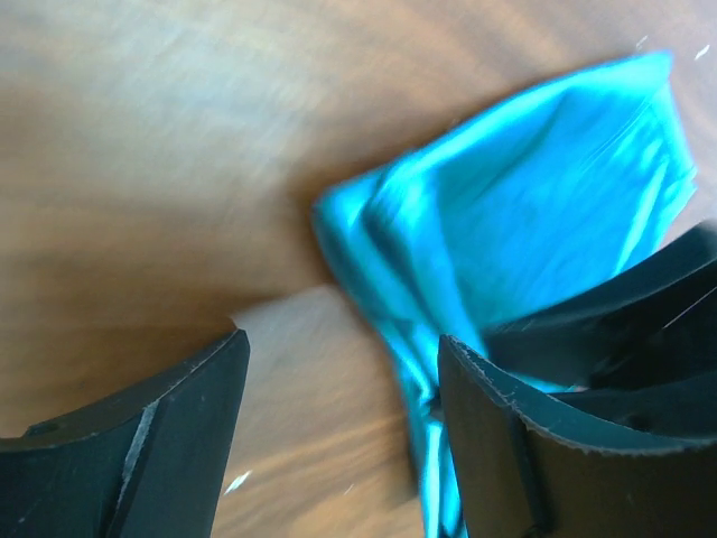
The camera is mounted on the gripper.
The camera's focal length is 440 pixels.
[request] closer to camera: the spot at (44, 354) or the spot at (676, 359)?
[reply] Should be the spot at (44, 354).
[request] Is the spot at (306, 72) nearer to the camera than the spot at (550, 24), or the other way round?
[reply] The spot at (306, 72) sits closer.
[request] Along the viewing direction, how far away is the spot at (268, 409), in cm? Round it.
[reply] About 17 cm.
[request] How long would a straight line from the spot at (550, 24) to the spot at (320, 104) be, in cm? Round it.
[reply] Somewhere around 13 cm.
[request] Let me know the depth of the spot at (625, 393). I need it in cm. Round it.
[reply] I'd estimate 15 cm.
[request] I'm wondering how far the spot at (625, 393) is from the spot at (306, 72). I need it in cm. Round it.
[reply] It's about 15 cm.
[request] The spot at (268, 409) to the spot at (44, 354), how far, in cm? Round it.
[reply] It comes to 8 cm.
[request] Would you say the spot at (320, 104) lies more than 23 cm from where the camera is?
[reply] No.
